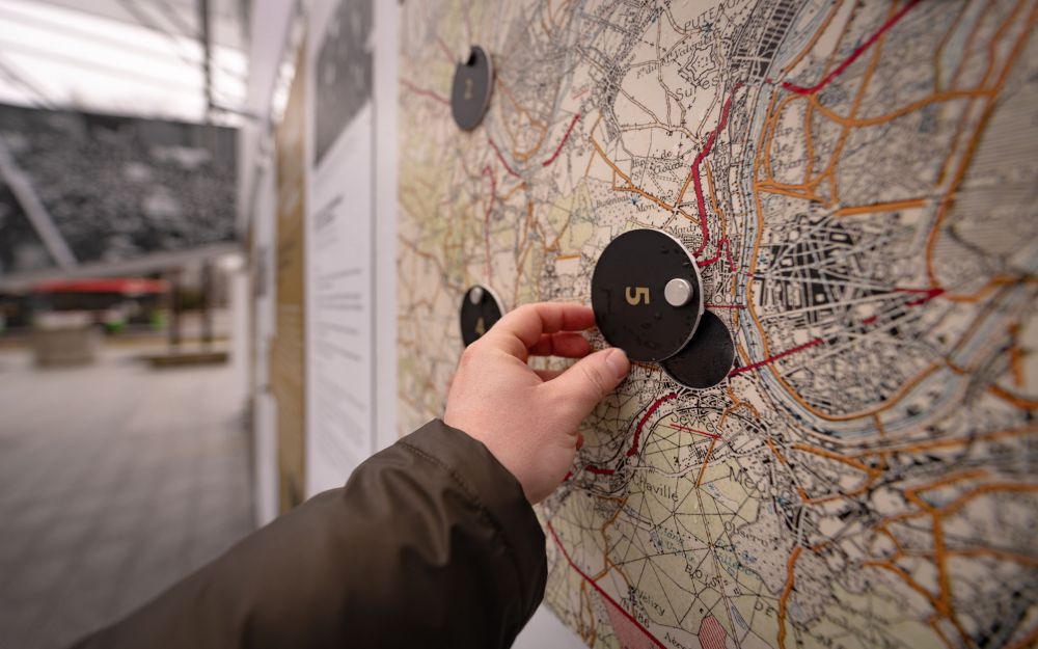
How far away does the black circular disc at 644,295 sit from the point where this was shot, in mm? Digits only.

313

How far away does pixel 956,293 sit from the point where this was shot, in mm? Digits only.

206

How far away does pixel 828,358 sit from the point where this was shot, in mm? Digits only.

239

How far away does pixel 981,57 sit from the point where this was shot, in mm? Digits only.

199

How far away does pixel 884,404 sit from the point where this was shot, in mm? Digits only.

224

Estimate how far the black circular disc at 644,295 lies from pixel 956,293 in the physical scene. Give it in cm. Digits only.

14.5

